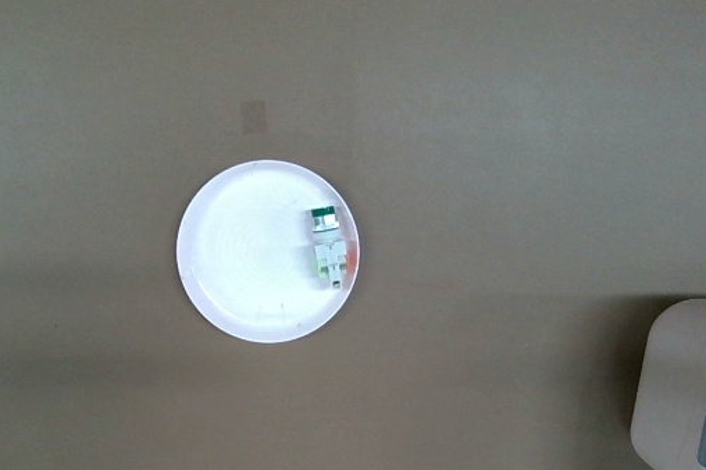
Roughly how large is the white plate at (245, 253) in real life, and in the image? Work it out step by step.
Real size ~ 18.6 cm
Edges: (267, 160), (267, 342)
Size in the image = 342 - 160 = 182 px
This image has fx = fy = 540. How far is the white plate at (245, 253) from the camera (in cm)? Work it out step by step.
Distance from the camera = focal length * real size / size in the image = 540 * 18.6 / 182 = 55.2 cm
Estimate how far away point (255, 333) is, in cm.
57.2
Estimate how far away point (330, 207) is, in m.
0.533
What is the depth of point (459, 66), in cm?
52.5
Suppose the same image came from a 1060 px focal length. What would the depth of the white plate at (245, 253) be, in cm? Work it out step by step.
Distance from the camera = focal length * real size / size in the image = 1060 * 18.6 / 182 = 108.3 cm
